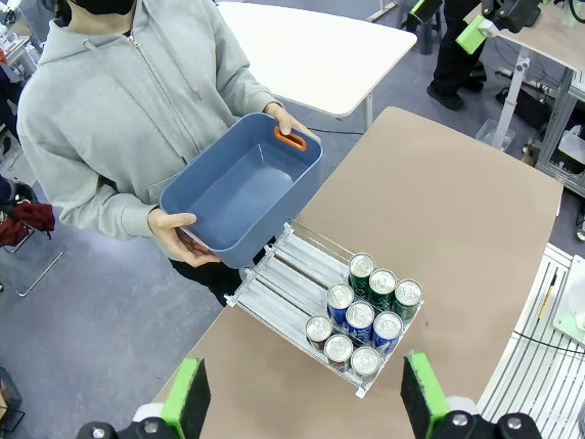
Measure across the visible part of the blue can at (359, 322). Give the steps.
Actual span ≈ 4.6 cm
Edges: (347, 322), (372, 322)
Span in the image = 372 - 347 = 25 px
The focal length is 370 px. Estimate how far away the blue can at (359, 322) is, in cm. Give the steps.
Distance = focal length × actual span / span in the image = 370 × 4.6 / 25 = 68.1 cm
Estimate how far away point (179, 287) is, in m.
1.911
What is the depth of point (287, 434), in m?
0.697
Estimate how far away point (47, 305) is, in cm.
196.3
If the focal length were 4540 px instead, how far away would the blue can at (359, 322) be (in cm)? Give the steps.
Distance = focal length × actual span / span in the image = 4540 × 4.6 / 25 = 835.4 cm
